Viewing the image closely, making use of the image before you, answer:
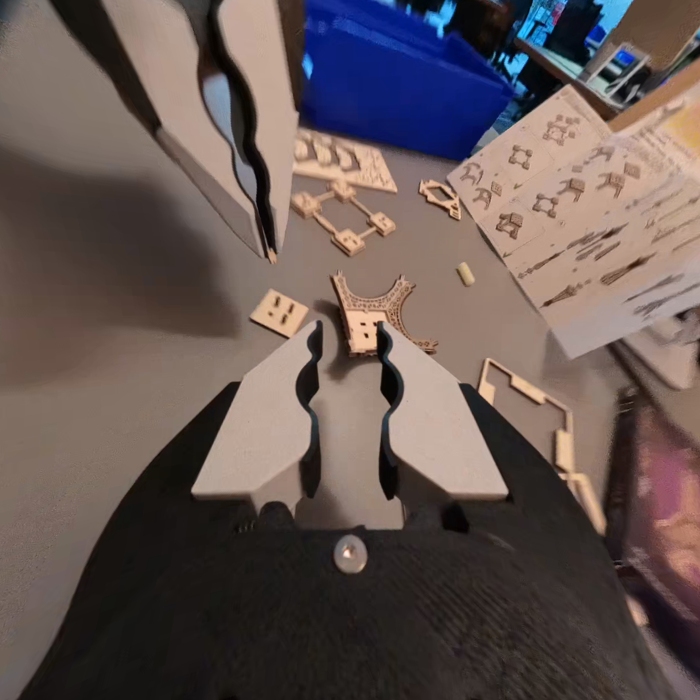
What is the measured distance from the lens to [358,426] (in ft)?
0.636

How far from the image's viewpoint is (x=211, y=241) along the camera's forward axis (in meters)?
0.231

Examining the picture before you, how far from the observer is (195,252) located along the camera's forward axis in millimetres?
220

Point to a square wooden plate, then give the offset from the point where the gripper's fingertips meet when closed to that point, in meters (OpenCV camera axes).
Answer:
(278, 312), offset (-0.052, -0.013, 0.062)

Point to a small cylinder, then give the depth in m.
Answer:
(465, 273), 0.313 m

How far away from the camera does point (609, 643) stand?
44 mm

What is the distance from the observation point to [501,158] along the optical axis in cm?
38.8

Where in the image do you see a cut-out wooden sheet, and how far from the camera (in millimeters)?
(341, 159), 357 millimeters

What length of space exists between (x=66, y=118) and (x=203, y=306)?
0.219m

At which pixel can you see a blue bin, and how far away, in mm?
(397, 76), 347 mm

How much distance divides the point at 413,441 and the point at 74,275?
225 millimetres

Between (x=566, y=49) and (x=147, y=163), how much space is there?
4872 millimetres

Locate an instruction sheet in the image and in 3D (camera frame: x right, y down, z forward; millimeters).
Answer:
(568,208), at (247, -160, 333)

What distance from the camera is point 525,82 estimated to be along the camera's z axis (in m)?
1.696

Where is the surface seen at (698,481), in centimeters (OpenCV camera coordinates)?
(30.4, 11.4, 25.6)

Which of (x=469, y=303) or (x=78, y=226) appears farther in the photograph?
(x=469, y=303)

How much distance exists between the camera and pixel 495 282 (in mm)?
338

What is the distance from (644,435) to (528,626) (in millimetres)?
326

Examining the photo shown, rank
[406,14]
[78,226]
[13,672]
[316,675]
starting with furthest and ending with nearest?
1. [406,14]
2. [78,226]
3. [13,672]
4. [316,675]

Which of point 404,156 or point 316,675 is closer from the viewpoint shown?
point 316,675

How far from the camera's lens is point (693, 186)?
0.271 meters

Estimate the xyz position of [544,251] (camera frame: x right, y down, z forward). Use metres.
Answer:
(0.225, -0.115, 0.340)
